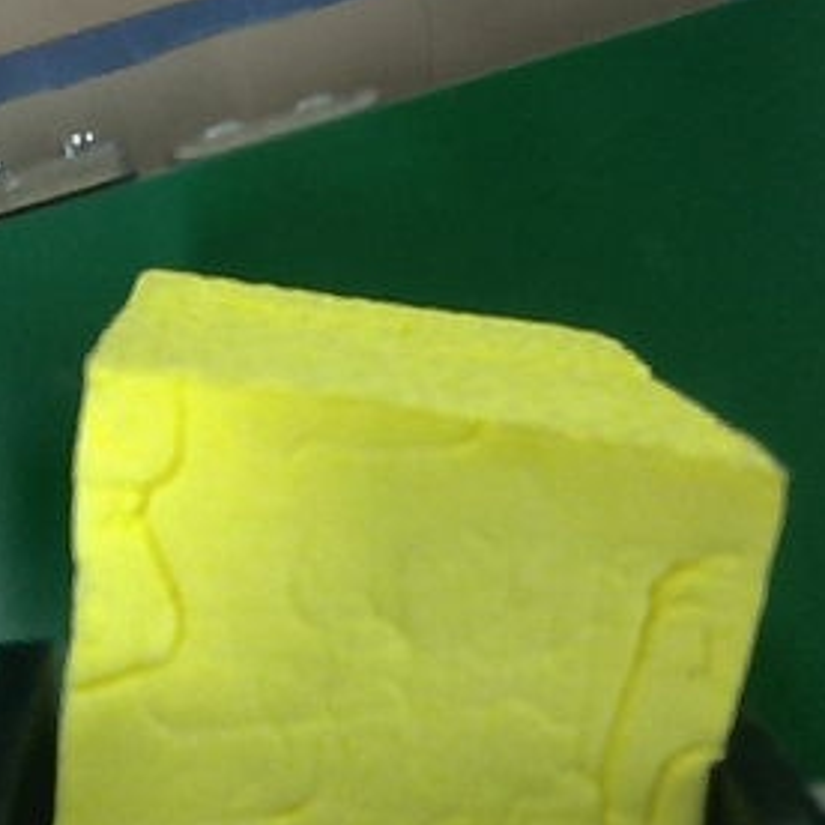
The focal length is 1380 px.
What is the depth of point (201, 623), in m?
0.127
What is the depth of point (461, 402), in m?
0.129
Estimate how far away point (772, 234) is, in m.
0.207
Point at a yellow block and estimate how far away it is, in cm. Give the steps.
Pixel: (422, 569)
Opposite edges: (77, 596), (751, 640)
Size in pixels = √((751 − 77)² + (640 − 596)²) = 675 px
Real size ≈ 6.2 cm
Depth = focal length × real size / size in pixels = 1380 × 6.2 / 675 = 12.7 cm
